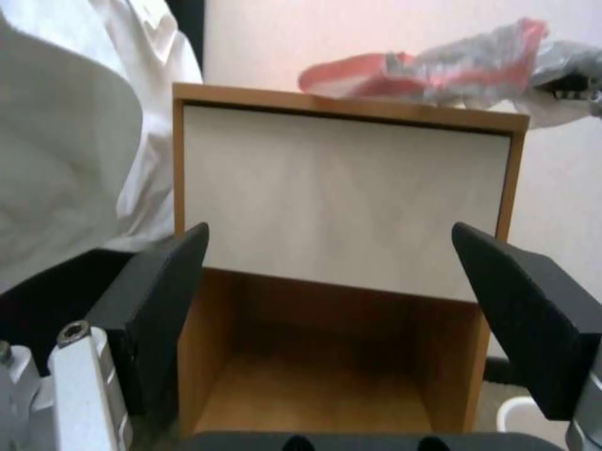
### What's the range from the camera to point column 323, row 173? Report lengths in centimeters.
about 34.4 cm

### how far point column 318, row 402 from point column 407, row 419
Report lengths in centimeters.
about 15.0 cm

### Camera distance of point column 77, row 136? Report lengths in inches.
about 8.2 in

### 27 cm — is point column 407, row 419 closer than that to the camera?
no

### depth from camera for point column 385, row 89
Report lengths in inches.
about 11.3 in

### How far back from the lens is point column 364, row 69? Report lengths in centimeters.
about 28.5 cm

